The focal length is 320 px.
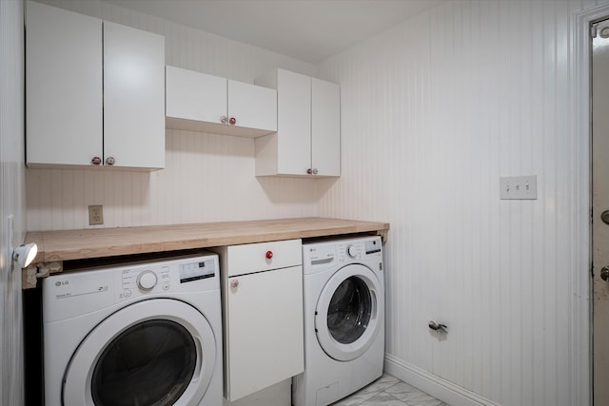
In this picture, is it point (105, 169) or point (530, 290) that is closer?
point (530, 290)

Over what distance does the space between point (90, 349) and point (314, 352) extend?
3.62 ft

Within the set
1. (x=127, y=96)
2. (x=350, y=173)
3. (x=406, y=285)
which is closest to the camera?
(x=127, y=96)

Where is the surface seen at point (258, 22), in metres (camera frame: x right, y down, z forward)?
(-0.31, -1.23, 2.19)

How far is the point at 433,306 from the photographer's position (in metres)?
2.02

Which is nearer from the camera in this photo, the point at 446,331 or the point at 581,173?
the point at 581,173

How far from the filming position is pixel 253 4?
1975 mm

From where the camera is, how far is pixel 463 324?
1873 millimetres

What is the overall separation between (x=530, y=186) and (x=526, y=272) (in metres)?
0.43

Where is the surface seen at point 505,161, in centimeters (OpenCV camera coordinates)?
(105, -22, 168)

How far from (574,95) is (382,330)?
1.67 metres

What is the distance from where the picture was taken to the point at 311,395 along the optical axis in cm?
183

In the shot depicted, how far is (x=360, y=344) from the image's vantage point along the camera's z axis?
2043 mm

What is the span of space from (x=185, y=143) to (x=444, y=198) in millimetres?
1752

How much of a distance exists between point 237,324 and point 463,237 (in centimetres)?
134

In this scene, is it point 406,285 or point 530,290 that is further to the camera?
point 406,285

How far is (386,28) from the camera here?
2266mm

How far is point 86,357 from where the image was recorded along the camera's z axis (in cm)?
120

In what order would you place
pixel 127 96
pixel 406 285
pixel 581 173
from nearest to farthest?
1. pixel 581 173
2. pixel 127 96
3. pixel 406 285

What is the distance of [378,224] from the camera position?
222 cm

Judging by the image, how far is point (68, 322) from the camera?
1182 millimetres

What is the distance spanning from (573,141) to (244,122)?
1.80 metres

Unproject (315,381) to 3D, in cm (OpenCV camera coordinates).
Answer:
(6, 102, 184)
